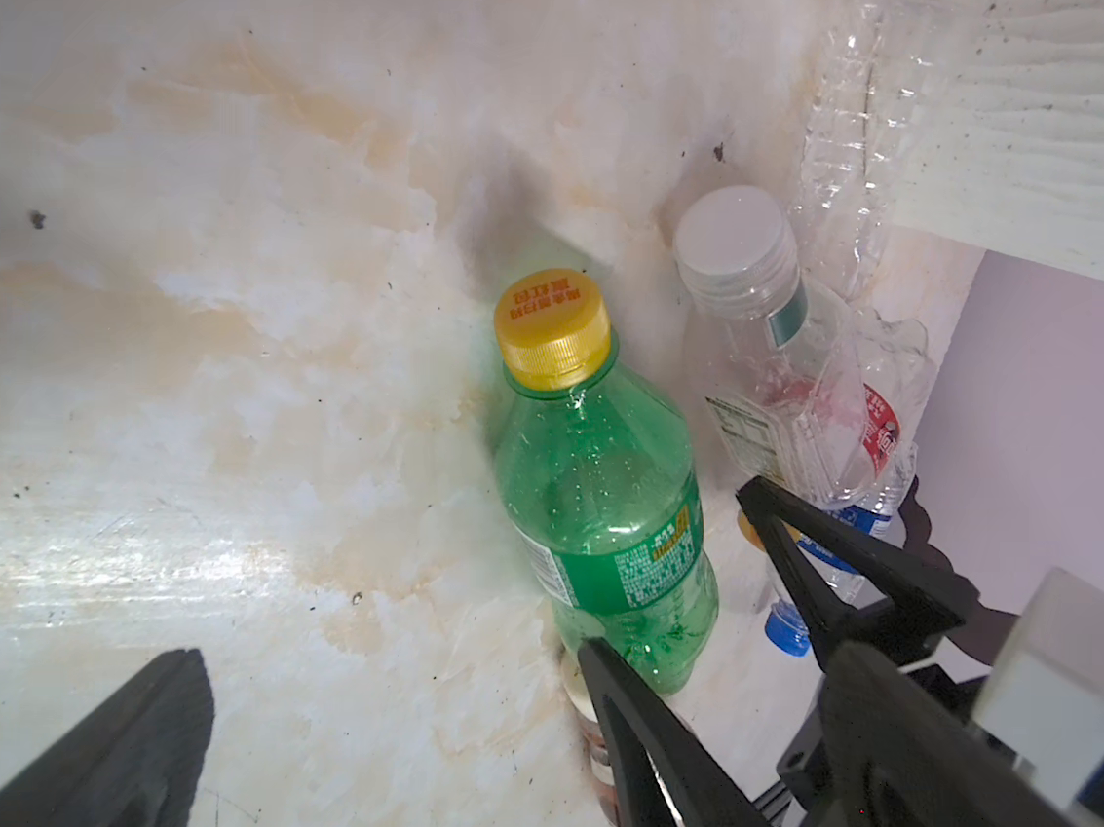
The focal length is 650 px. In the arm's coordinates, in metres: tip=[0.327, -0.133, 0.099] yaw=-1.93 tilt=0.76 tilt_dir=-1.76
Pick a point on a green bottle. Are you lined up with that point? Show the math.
Green bottle: pixel (593, 461)
Spot straight below the gripper: (242, 444)
Offset right in the picture: about 0.081 m
Offset up in the picture: about -0.019 m
Picture right, in the arm's axes = (cos(yaw), sin(yaw)) = (cos(-1.93), sin(-1.93)) = (-0.352, -0.936)
Picture up, in the arm's axes = (-sin(yaw), cos(yaw)) = (0.936, -0.352)
Move = offset right * picture right + offset up * picture up = 0.081 * (-0.352, -0.936) + (-0.019) * (0.936, -0.352) = (-0.046, -0.069) m
Goal = tip + move = (0.327, -0.133) + (-0.046, -0.069) = (0.281, -0.202) m
Distance to move = sqrt((-0.046)^2 + (-0.069)^2) = 0.083 m
Lined up (within 0.02 m)? 0.083 >= 0.02, so no
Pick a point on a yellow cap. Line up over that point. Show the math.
Yellow cap: pixel (548, 315)
Spot straight below the gripper: (242, 444)
Offset right in the picture: about 0.067 m
Offset up in the picture: about 0.024 m
Picture right, in the arm's axes = (cos(yaw), sin(yaw)) = (cos(-1.93), sin(-1.93)) = (-0.352, -0.936)
Picture up, in the arm's axes = (-sin(yaw), cos(yaw)) = (0.936, -0.352)
Move = offset right * picture right + offset up * picture up = 0.067 * (-0.352, -0.936) + 0.024 * (0.936, -0.352) = (-0.001, -0.071) m
Goal = tip + move = (0.327, -0.133) + (-0.001, -0.071) = (0.326, -0.204) m
Distance to move = sqrt((-0.001)^2 + (-0.071)^2) = 0.071 m
Lined up before moving (within 0.02 m)? 0.071 >= 0.02, so no
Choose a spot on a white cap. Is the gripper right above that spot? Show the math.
White cap: pixel (737, 254)
Spot straight below the gripper: (242, 444)
Offset right in the picture: about 0.157 m
Offset up in the picture: about 0.023 m
Picture right, in the arm's axes = (cos(yaw), sin(yaw)) = (cos(-1.93), sin(-1.93)) = (-0.352, -0.936)
Picture up, in the arm's axes = (-sin(yaw), cos(yaw)) = (0.936, -0.352)
Move = offset right * picture right + offset up * picture up = 0.157 * (-0.352, -0.936) + 0.023 * (0.936, -0.352) = (-0.034, -0.155) m
Goal = tip + move = (0.327, -0.133) + (-0.034, -0.155) = (0.293, -0.288) m
Distance to move = sqrt((-0.034)^2 + (-0.155)^2) = 0.159 m
Lined up (within 0.02 m)? 0.159 >= 0.02, so no
